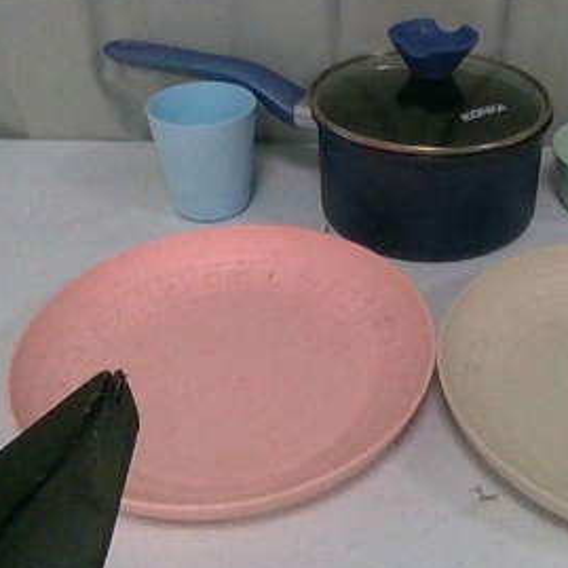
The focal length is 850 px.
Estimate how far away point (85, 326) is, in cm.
48.6
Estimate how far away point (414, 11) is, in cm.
63.2
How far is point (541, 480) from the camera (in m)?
0.399
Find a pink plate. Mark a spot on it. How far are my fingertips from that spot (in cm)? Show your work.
Where the fingertips would meet: at (457, 380), depth ≈ 10.2 cm
Pink plate: at (273, 349), depth ≈ 49.1 cm
Ahead = object depth − fingertip depth = 49.1 − 10.2 = 38.9 cm
Right of the fingertips ≈ -7.3 cm
Down from the fingertips ≈ 6.4 cm
Straight-line distance = √(ahead² + right² + down²) = √(38.9² + (-7.3)² + 6.4²) = 40.1 cm
